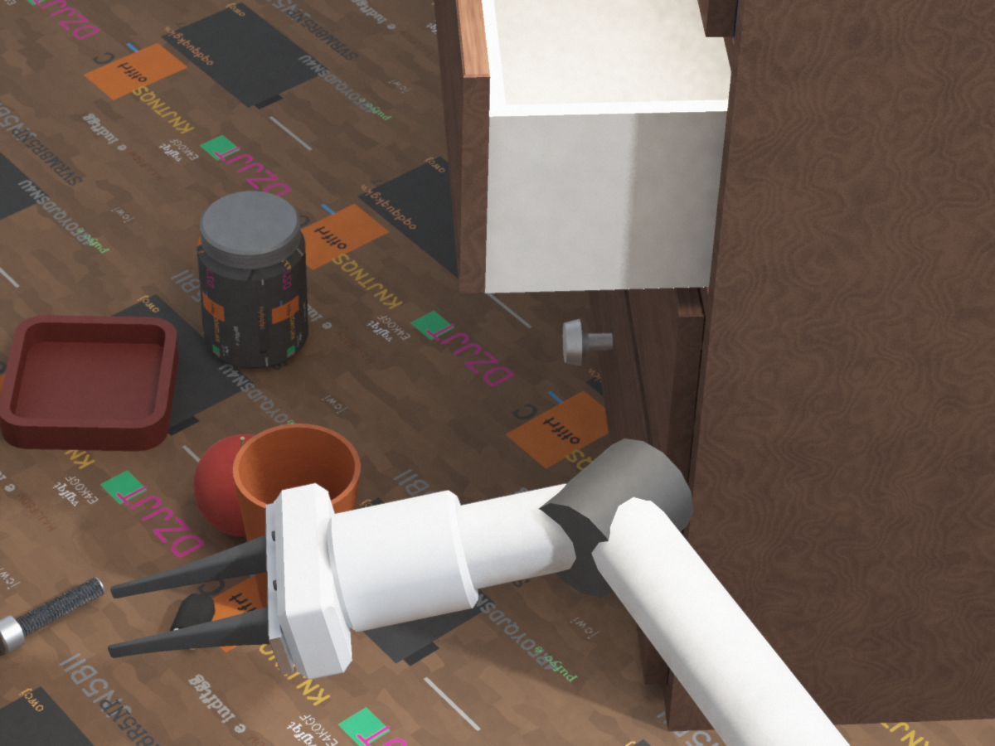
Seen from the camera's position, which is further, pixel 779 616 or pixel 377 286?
pixel 377 286

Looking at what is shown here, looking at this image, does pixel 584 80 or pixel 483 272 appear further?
pixel 584 80

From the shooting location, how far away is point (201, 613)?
1.450 m

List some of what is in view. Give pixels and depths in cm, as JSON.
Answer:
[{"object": "bolt", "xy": [46, 614], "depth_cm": 144.6}]

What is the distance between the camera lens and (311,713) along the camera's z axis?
4.639 feet

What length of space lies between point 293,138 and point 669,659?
77.3 centimetres

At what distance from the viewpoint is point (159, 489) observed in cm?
153.8

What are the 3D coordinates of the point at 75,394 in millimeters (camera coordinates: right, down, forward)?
(-261, 13, 1593)

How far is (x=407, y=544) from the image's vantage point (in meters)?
1.182

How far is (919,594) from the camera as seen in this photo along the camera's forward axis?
134.8 centimetres

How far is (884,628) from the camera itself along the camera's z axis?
136.4 cm

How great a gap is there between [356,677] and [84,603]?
0.532 feet

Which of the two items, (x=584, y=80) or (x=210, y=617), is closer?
(x=584, y=80)

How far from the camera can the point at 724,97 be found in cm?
132.9

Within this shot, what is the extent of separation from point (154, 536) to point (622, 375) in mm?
290

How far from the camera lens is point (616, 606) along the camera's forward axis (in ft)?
4.847

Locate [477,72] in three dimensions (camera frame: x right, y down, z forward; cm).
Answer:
(-0.9, -13.2, 112.9)

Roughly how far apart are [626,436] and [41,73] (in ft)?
1.979
